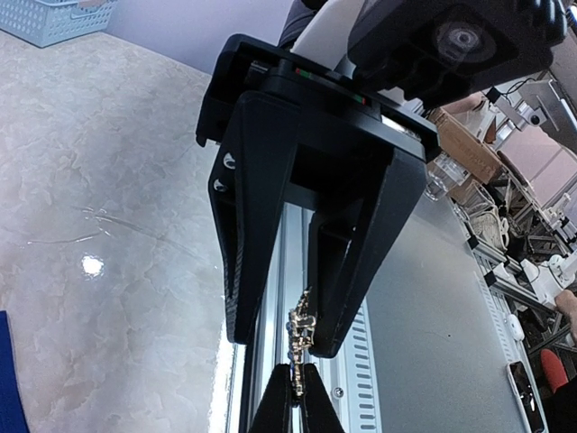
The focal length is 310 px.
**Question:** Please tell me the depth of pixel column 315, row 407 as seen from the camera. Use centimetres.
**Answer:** 7 centimetres

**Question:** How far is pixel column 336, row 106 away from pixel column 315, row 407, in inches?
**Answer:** 4 inches

